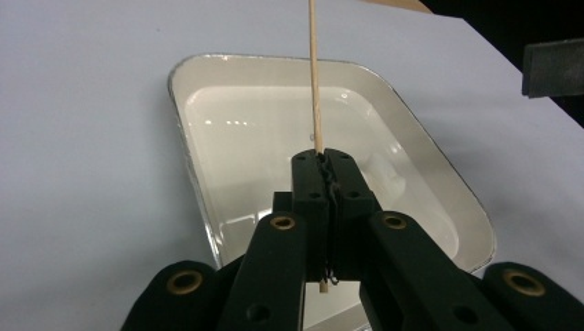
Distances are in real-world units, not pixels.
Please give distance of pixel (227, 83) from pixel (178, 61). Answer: 0.035 metres
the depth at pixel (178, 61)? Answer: 0.182 metres
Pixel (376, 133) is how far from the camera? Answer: 0.206 metres
